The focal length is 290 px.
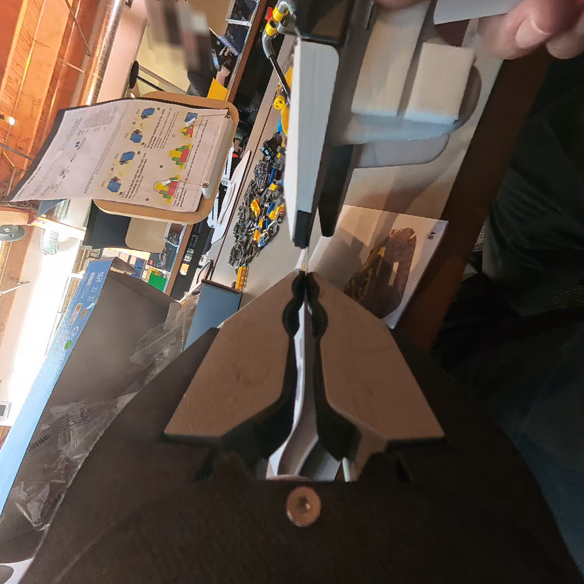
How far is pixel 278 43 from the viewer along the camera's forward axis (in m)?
2.089

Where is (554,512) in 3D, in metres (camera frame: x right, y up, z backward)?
(0.147, -0.123, -0.152)

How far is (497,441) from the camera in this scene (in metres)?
0.060

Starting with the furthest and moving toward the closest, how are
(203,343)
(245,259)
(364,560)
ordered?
1. (245,259)
2. (203,343)
3. (364,560)

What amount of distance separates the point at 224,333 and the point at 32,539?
1.245 ft

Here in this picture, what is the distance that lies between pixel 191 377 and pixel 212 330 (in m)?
0.021

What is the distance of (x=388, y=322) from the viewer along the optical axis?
15.3 cm

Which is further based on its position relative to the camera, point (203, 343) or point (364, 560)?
point (203, 343)

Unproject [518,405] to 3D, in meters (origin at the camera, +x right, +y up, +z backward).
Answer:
(0.154, -0.077, -0.189)

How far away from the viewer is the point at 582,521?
13.9 centimetres

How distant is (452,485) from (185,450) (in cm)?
5.4

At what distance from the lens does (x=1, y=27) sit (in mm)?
4184

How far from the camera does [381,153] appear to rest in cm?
15.4

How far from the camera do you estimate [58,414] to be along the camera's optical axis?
34.7 cm

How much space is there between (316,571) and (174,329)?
403 mm

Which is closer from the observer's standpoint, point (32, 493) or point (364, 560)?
point (364, 560)

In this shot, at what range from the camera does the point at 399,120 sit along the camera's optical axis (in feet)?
0.325

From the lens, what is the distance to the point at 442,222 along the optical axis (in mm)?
141

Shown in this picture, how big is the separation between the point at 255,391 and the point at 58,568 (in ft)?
0.141

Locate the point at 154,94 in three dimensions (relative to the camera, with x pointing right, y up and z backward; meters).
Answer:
(-0.317, 0.459, -0.715)

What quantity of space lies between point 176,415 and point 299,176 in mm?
86

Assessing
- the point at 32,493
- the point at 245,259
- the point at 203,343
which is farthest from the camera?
the point at 245,259

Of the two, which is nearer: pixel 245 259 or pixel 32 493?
pixel 32 493
